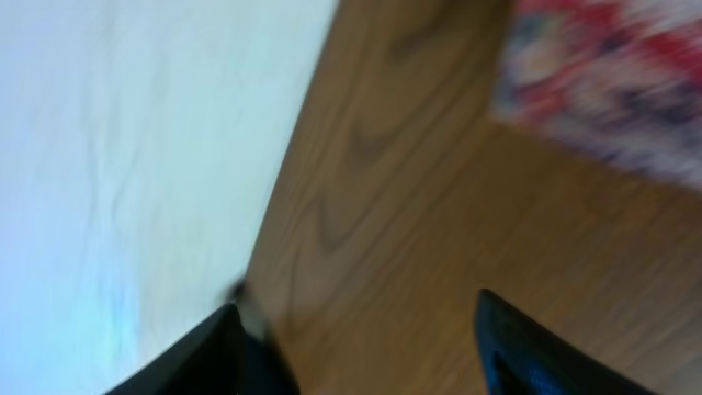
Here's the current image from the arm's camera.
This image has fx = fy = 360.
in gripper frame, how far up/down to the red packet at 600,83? up 0.052 meters
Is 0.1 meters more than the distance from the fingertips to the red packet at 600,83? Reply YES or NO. NO
